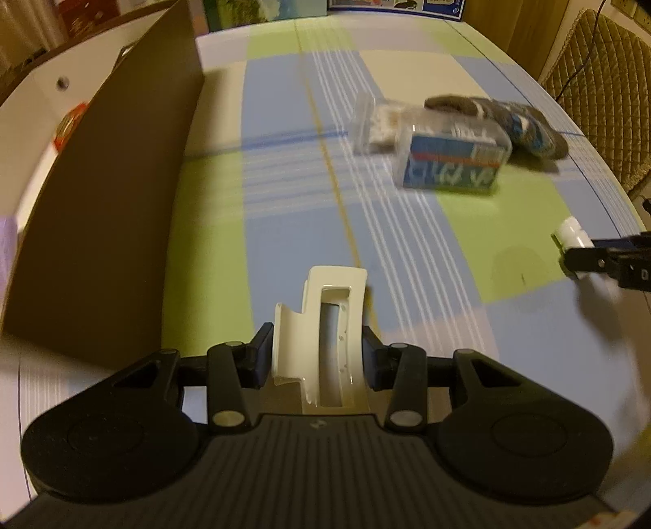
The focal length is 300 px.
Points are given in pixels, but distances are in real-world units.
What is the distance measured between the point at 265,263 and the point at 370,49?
0.336 m

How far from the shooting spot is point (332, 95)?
280 millimetres

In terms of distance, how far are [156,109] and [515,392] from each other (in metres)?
0.248

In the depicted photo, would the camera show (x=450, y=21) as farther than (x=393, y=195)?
Yes

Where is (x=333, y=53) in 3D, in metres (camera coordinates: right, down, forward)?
(0.020, -0.265, 0.327)

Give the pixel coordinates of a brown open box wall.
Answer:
(106, 195)

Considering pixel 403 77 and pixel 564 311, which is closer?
pixel 564 311

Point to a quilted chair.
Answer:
(602,94)

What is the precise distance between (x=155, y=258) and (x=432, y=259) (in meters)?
0.183

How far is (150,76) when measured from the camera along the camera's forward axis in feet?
0.522

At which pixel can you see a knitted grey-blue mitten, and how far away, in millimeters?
(513, 122), 200 millimeters

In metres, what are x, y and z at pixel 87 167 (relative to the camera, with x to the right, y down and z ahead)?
(-0.103, -0.041, 0.102)

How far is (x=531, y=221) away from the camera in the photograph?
0.211m

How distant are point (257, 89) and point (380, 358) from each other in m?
0.299

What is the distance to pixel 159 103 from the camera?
0.590 ft

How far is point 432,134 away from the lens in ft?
0.583

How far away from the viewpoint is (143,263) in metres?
0.159

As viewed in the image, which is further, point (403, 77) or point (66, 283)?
point (403, 77)

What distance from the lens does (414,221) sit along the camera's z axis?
209 millimetres

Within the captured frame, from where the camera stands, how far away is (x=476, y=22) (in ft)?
1.678
